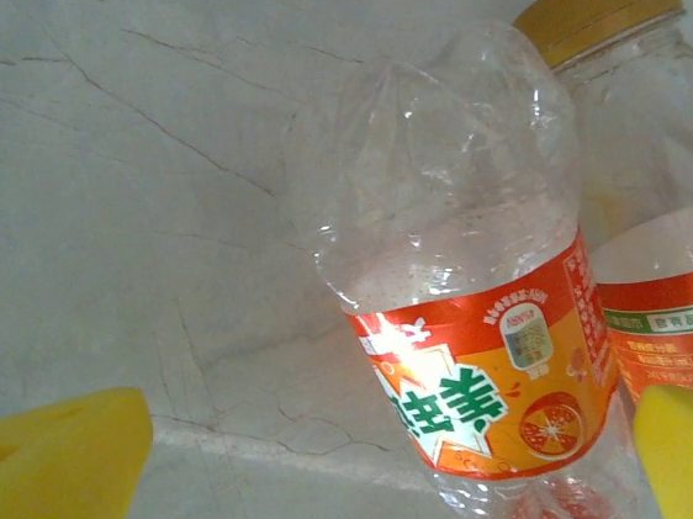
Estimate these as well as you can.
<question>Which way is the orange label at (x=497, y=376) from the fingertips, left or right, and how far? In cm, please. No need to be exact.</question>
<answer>right 2</answer>
